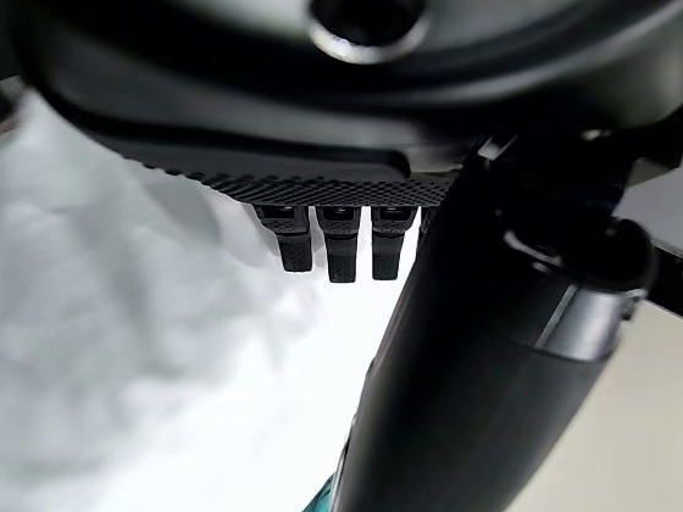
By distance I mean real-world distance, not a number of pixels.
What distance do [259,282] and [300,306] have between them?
0.030m

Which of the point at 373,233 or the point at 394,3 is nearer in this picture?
the point at 394,3

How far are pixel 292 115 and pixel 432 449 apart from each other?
0.056 m

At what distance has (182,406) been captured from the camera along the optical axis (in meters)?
0.195

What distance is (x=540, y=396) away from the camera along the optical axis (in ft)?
0.164

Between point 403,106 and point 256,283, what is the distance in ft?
0.559

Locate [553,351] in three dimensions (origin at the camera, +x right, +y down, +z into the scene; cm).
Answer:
(2.9, 1.3, 4.7)

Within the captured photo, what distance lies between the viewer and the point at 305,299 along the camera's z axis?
0.224 metres

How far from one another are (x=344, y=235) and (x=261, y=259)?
0.066 m

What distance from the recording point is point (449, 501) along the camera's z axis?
0.061 metres

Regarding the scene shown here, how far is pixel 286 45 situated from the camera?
47mm

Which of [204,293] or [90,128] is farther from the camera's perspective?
[204,293]

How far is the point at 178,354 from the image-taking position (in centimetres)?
19.0

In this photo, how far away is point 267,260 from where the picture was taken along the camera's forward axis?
21.0 cm

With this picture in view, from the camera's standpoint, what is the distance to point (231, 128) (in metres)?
0.057

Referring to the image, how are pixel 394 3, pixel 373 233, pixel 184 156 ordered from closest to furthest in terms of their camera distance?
pixel 394 3 < pixel 184 156 < pixel 373 233

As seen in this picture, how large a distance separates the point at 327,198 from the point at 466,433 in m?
0.062

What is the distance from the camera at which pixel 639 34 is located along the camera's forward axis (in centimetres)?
4.0

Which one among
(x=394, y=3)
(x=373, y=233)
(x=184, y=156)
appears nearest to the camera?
(x=394, y=3)

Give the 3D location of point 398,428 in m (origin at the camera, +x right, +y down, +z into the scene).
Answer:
(0.010, 0.029, 0.061)

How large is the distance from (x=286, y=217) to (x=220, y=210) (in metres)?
0.082

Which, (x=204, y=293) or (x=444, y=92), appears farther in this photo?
(x=204, y=293)

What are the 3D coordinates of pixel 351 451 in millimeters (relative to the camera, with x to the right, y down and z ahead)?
(2, 40, 74)
